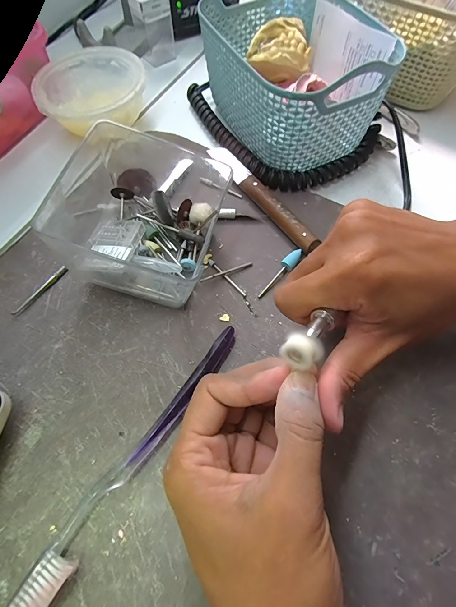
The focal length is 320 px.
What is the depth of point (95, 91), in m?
0.288
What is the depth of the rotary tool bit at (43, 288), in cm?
23.9
